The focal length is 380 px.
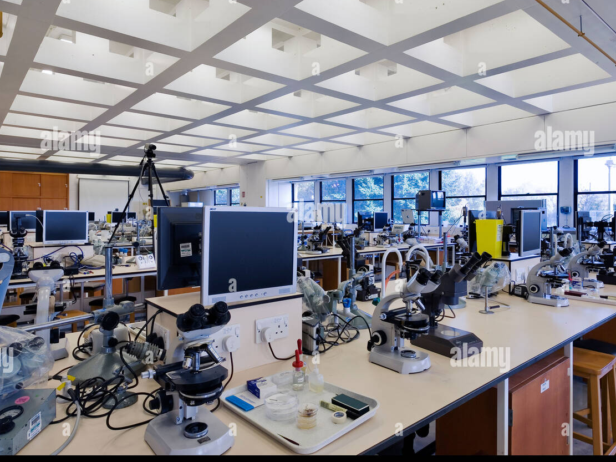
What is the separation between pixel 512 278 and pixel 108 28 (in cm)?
370

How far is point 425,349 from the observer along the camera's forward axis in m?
1.66

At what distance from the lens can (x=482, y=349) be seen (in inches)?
64.6

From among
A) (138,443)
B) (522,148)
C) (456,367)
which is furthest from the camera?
(522,148)

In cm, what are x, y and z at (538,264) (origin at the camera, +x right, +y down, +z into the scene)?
(157, 23, 255)

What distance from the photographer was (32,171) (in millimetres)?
10065

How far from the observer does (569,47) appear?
336cm

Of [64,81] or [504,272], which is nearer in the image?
[504,272]

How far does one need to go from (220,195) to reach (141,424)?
1530 cm

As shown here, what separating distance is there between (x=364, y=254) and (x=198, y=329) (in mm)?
4903

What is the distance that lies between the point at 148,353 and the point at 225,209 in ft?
2.00

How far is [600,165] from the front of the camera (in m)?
7.12

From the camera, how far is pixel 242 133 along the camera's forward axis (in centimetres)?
720

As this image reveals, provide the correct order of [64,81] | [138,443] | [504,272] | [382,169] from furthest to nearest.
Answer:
[382,169], [64,81], [504,272], [138,443]

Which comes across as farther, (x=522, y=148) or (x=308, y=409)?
(x=522, y=148)

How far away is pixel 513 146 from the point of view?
246 inches

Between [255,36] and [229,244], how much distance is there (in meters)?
3.26

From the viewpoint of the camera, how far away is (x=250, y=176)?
37.3 ft

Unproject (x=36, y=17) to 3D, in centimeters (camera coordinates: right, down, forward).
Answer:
(-203, -159, 293)

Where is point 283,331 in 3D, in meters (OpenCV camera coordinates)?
(-0.10, 0.41, 1.56)

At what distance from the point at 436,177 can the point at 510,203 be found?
4830mm

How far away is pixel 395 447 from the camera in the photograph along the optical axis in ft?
5.96
